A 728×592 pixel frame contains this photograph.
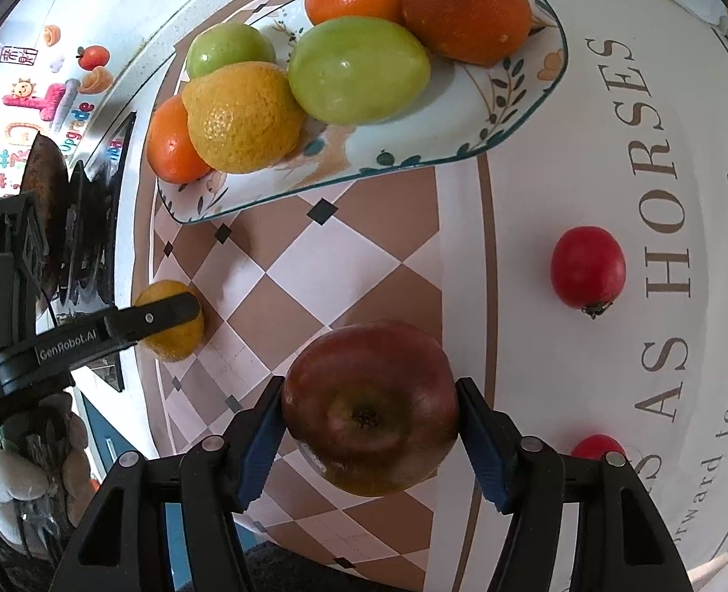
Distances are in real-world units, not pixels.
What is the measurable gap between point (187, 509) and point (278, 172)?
0.515 ft

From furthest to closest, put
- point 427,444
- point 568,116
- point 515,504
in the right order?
point 568,116 > point 427,444 > point 515,504

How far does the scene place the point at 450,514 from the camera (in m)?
0.132

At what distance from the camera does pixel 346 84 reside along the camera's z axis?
0.097 m

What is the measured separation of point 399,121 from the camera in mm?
129

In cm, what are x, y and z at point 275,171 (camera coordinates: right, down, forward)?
(-5.0, -6.9, 15.7)

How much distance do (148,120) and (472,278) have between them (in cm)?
41.1

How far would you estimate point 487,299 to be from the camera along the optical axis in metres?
0.124

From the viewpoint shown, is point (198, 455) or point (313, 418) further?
point (313, 418)

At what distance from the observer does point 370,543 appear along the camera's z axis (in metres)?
0.154

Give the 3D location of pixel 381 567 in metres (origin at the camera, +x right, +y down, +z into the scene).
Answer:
(0.011, 0.187, 0.152)

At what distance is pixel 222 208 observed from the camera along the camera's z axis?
156 mm

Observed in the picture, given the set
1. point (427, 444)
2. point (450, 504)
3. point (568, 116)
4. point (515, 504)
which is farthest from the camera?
point (450, 504)

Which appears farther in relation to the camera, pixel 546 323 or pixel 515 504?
pixel 546 323

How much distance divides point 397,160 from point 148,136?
0.168m

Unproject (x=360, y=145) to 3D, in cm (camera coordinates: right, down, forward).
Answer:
(-0.2, -7.2, 13.5)

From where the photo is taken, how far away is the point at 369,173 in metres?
0.115

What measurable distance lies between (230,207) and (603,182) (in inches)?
7.24

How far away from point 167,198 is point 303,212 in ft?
0.374

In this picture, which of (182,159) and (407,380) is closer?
(407,380)

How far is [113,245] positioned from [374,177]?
0.371 metres

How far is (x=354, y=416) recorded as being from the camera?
0.263 feet

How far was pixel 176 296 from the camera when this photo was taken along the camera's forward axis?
0.545 feet
